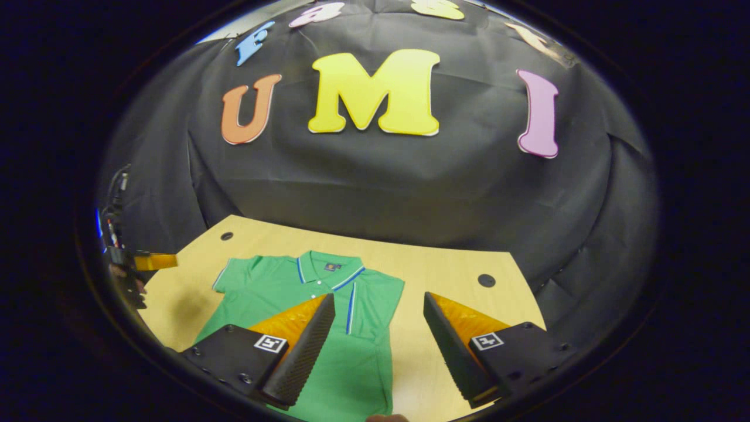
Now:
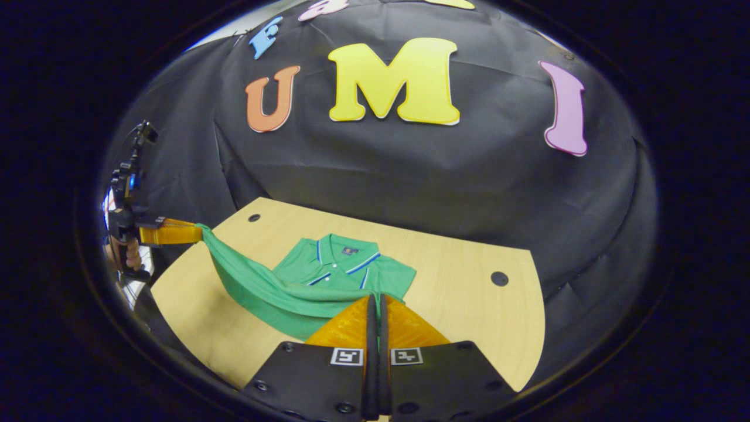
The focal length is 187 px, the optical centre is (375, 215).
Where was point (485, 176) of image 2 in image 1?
[463, 184]
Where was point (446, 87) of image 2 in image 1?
[426, 98]
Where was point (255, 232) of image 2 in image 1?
[228, 251]
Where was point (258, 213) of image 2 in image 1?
[231, 231]
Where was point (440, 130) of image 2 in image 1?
[420, 141]
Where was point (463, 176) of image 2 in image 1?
[442, 185]
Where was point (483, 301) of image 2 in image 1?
[475, 303]
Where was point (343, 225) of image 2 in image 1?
[322, 242]
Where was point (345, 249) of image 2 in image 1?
[328, 266]
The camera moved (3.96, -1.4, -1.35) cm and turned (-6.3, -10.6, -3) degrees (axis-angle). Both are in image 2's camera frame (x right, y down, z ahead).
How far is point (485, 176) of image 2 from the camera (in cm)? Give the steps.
Match in image 1: (463, 184)
Lens distortion: too large to triangulate
Estimated depth ≈ 38.8 cm
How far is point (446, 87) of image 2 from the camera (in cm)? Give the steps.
Match in image 1: (426, 98)
Lens distortion: too large to triangulate
Estimated depth ≈ 29.9 cm
